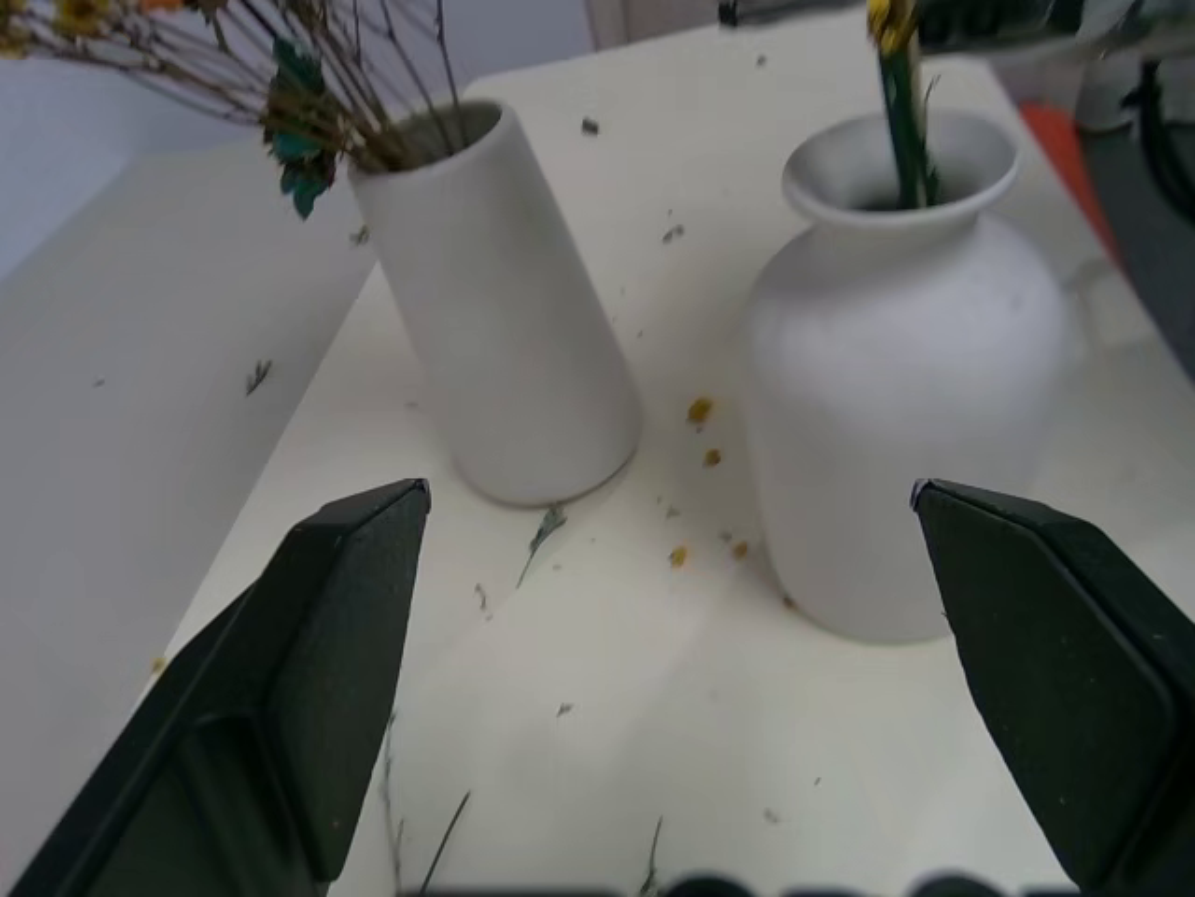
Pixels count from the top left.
Width-wise, the tall vase seen at 533,400 comes in at 64 mm.
The tall vase seen at 533,400 lies at roughly 257 mm from the camera.
The vector from the tall vase seen at 533,400 to the short round-shouldered white vase seen at 910,344 has a length of 137 mm.
